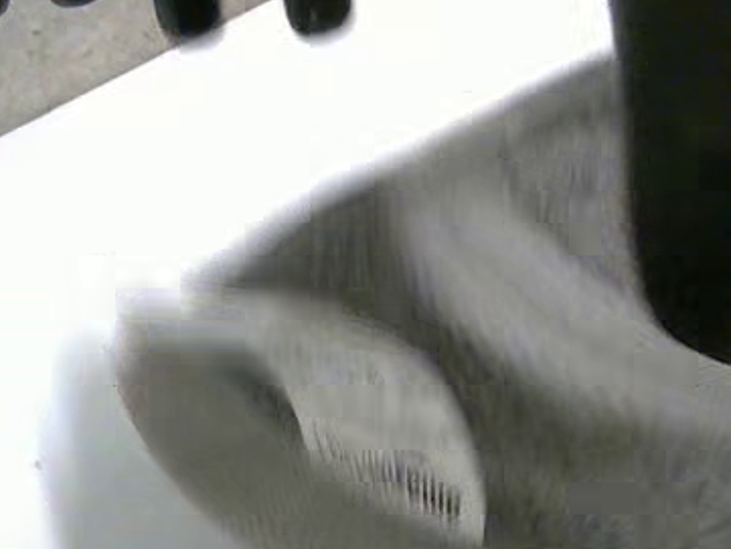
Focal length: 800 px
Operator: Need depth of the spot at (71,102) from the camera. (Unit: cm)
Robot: Roughly 53.2 cm from the viewpoint.
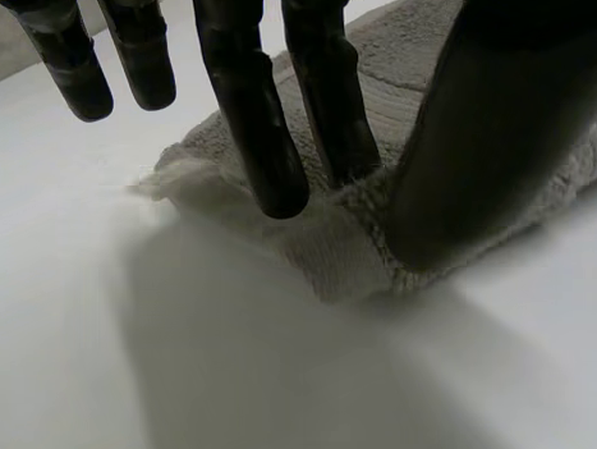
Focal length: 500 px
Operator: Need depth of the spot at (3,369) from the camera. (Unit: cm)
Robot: Roughly 18.0 cm from the viewpoint.
